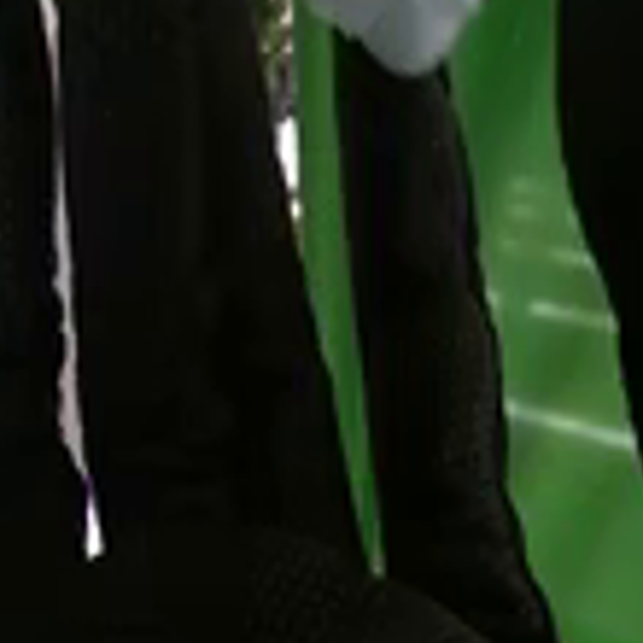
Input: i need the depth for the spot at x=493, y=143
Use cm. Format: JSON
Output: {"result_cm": 126.3}
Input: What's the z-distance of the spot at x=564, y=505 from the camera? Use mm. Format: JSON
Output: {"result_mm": 1286}
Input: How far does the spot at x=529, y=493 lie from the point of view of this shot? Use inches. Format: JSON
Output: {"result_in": 51.5}
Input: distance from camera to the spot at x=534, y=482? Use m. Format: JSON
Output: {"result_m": 1.302}
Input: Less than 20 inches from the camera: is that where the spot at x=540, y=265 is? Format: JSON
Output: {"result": false}
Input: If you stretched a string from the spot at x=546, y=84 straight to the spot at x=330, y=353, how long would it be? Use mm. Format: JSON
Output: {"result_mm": 519}
